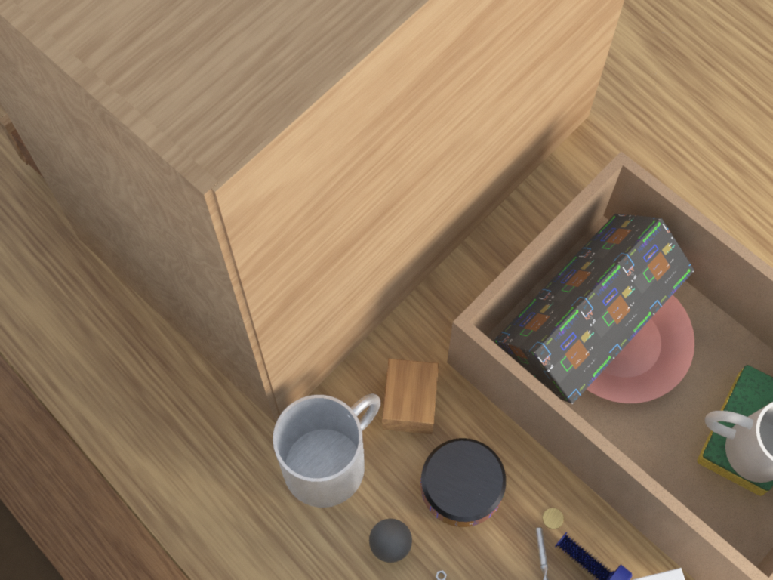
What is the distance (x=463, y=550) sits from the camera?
45.89 inches

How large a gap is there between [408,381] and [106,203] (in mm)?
362

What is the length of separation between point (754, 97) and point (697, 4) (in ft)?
0.468

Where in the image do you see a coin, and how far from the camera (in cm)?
(552,518), 117.6 cm

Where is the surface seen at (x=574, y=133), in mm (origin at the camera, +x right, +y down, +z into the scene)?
(218, -182, 1351)

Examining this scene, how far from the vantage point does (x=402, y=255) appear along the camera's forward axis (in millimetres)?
1153

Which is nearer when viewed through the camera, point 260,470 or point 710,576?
point 710,576

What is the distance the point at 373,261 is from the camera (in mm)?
1092

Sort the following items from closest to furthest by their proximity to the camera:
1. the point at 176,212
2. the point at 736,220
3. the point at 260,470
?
1. the point at 176,212
2. the point at 260,470
3. the point at 736,220

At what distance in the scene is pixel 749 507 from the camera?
3.869 ft

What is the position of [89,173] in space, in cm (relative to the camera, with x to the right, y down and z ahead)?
(-24.7, -9.7, 96.9)

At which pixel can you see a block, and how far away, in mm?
[410, 396], 1184 mm

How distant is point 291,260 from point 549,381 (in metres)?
0.344

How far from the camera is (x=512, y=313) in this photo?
1261 millimetres

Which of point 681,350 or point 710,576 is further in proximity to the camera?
point 681,350

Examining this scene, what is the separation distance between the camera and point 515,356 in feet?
3.843

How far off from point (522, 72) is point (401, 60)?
25.8cm

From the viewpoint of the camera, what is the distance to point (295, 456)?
1199 mm

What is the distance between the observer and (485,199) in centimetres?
125.4
